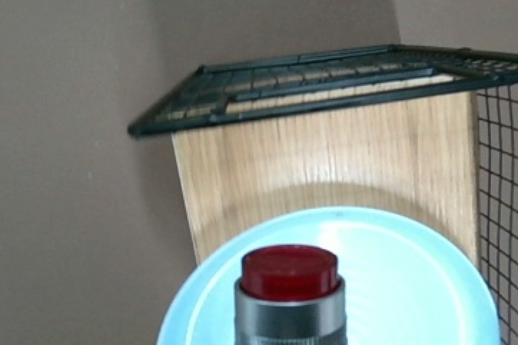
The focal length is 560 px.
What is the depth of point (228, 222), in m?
0.282
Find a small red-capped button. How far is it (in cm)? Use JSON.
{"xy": [291, 271], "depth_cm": 13.5}
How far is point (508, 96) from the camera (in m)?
0.442
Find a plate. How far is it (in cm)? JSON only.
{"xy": [421, 311], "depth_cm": 30.8}
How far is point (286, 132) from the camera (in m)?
0.273
